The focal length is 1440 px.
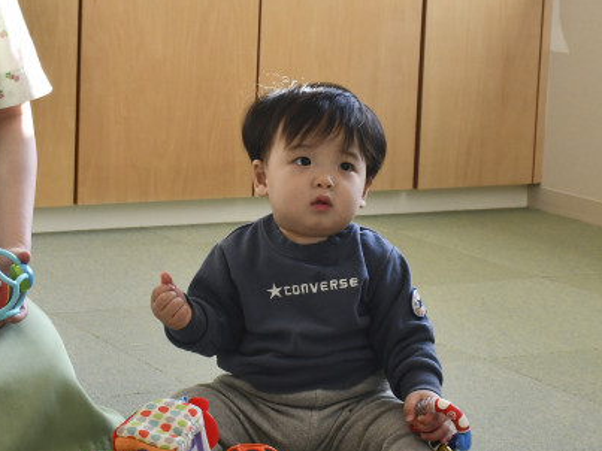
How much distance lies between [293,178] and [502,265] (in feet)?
5.26

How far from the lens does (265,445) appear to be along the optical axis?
1934 millimetres

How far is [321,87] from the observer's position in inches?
80.4

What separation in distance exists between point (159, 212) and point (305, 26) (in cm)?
63

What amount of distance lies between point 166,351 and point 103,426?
58 cm

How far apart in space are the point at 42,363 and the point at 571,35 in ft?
8.34

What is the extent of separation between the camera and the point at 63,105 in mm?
3560

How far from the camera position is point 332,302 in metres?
2.03

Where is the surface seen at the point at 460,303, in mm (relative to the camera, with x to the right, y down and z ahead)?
(338, 166, 3088)

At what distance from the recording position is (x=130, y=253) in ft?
11.3

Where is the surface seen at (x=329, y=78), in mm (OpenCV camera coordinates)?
(78, -402, 3936)

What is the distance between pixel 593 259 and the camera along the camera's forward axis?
142 inches

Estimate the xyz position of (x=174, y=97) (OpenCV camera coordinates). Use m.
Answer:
(-0.33, -0.33, 3.71)

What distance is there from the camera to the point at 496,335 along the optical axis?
2.85 meters

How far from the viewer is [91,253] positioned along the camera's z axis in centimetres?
343

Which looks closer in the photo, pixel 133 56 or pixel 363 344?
pixel 363 344

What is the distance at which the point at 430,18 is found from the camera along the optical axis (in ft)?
13.2

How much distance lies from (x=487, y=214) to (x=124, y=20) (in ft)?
4.06

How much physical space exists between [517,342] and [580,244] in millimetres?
1056

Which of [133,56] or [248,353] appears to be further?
[133,56]

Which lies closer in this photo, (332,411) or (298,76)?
(332,411)
